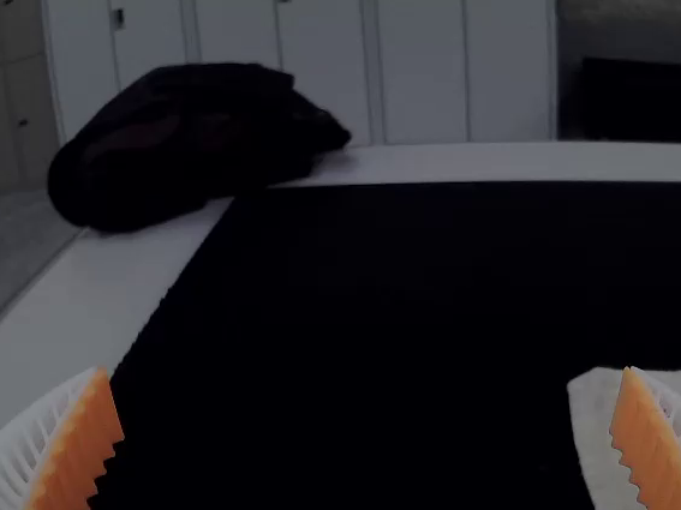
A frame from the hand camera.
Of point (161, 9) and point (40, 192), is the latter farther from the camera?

yes

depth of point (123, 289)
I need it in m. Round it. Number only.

0.7

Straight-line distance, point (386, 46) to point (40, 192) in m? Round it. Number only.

2.5

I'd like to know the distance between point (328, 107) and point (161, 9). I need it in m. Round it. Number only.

1.2

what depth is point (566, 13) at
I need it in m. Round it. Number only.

3.7

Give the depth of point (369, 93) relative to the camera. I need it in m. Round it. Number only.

3.5

